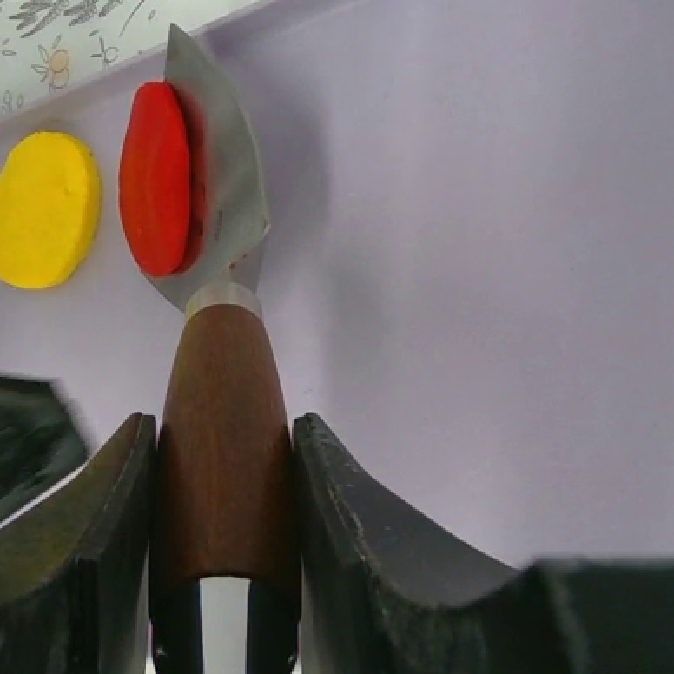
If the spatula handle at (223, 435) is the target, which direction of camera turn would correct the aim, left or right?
left

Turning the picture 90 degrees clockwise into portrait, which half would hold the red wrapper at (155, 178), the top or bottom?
top

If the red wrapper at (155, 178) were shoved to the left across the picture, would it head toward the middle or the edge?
the edge

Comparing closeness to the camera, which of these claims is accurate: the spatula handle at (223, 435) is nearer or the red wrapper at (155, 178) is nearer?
the spatula handle is nearer

